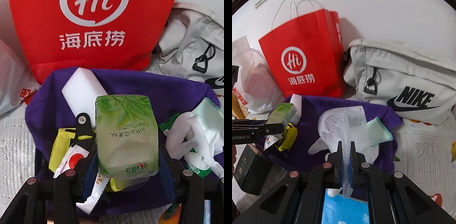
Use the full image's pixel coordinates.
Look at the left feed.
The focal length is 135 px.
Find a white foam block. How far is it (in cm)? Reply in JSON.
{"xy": [82, 89], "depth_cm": 17.1}
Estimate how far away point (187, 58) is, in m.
0.233
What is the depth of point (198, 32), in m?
0.189
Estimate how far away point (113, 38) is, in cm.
18.0
